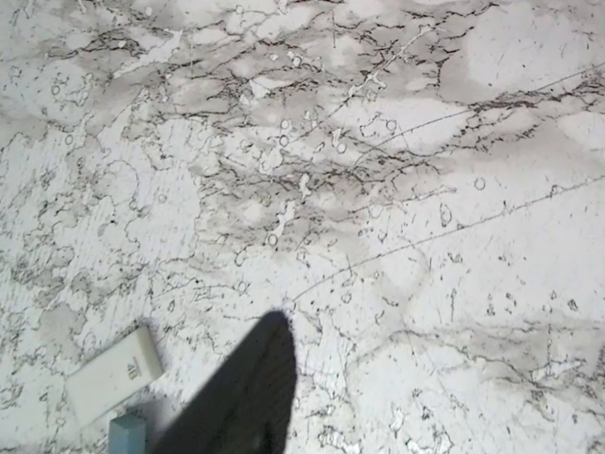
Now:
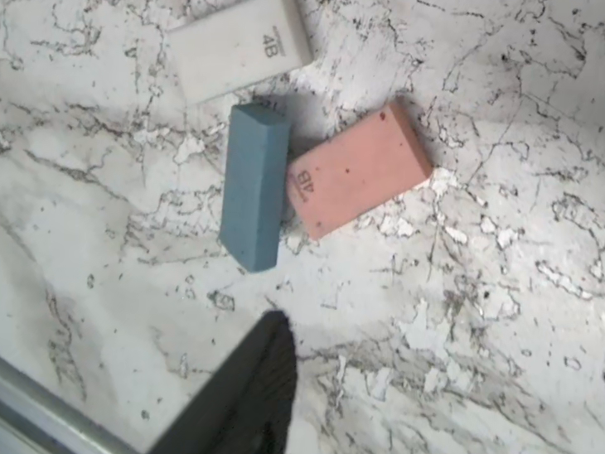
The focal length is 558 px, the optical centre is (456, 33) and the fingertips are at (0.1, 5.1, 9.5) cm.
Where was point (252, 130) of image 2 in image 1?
[120, 435]
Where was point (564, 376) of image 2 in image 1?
out of view
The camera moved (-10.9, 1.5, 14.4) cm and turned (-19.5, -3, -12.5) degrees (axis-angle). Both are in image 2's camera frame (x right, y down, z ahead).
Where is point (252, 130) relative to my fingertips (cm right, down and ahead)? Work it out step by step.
Same point in image 1: (120, 435)
Lens distortion: small
Without the rotation = (120, 435) rotated by (19.5, 3, 12.5) degrees = (154, 128)
Shift in x = 154 − 252 = -98 px
Pixels from centre = 154 − 456 = -302 px
Depth = (focal length × move right − pixels from centre × move ahead) / shift = (558 × (-10.9) − (-302) × 14.4) / (-98) = (-6082.2 − (-4348.8)) / (-98) = -1733.4 / (-98) = 17.7 cm
Right of the camera ≈ -6.5 cm
Down from the camera ≈ 2.9 cm
From the fingertips = (right, down, depth) − fingertips = (-6.5, 2.9, 17.7) − (0.1, 5.1, 9.5) = (-6.6, -2.2, 8.2) cm
Is that point where the fingertips would close? no
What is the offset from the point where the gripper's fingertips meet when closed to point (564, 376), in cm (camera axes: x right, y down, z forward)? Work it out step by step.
Same point in image 1: out of view, so can't triangulate
Estimated depth ≈ 17.5 cm
Right of the camera ≈ 3.4 cm
Down from the camera ≈ 10.0 cm
From the fingertips = (right, down, depth) − fingertips = (3.4, 10.0, 17.5) − (0.1, 5.1, 9.5) = (3.3, 4.9, 8.0) cm
Is that point where the fingertips would close? no
